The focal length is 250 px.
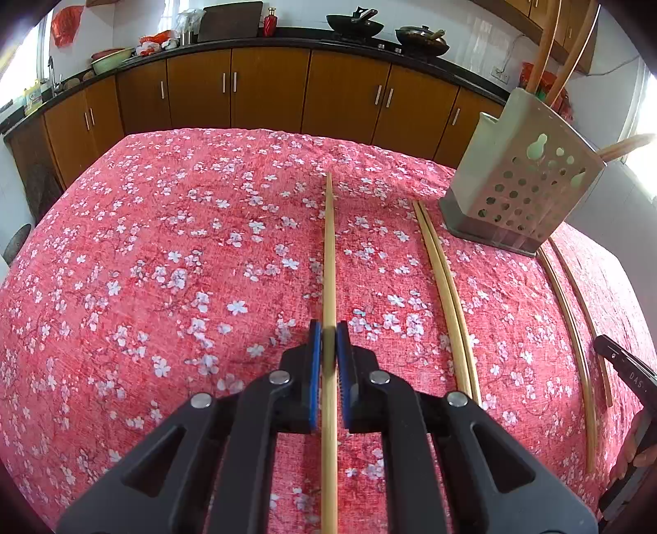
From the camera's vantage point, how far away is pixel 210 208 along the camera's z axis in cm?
17.8

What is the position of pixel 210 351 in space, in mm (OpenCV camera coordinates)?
(-59, 42, 113)

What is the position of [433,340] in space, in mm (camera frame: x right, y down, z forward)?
(63, 43, 137)

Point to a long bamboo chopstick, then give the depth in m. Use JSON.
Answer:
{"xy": [329, 247], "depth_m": 0.166}

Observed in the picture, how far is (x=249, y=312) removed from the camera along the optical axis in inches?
5.14

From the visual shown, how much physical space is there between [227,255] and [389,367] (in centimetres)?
11.7

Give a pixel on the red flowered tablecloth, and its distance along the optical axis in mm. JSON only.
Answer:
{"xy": [164, 267], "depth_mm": 137}

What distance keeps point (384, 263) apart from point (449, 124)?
1342 millimetres

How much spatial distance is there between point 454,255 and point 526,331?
0.090m

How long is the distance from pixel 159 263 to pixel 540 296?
12.52 inches

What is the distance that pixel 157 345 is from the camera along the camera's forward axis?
107 mm

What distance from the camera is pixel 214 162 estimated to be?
219 millimetres

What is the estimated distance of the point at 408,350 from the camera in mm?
131

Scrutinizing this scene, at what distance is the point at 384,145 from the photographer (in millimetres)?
1223

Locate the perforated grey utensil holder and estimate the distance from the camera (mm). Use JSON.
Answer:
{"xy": [522, 185], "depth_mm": 153}

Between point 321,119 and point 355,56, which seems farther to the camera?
point 321,119

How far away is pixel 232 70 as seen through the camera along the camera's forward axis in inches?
34.11

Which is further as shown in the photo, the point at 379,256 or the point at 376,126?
the point at 376,126

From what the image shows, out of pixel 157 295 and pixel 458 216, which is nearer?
pixel 157 295

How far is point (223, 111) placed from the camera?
103.4 cm
